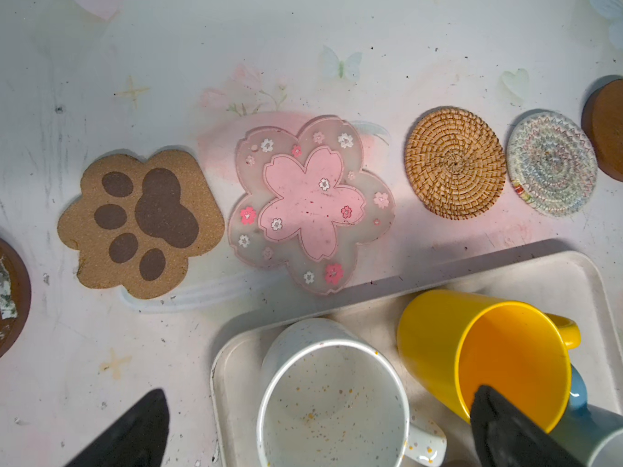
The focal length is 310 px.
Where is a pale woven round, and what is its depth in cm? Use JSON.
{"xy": [551, 161], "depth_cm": 32.7}
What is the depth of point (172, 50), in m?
0.28
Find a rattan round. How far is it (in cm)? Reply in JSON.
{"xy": [454, 161], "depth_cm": 31.1}
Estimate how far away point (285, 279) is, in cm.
27.5
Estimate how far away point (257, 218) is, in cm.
27.8
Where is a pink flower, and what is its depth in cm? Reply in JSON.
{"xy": [311, 202], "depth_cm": 28.7}
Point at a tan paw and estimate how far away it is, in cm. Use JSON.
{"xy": [141, 222], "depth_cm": 26.2}
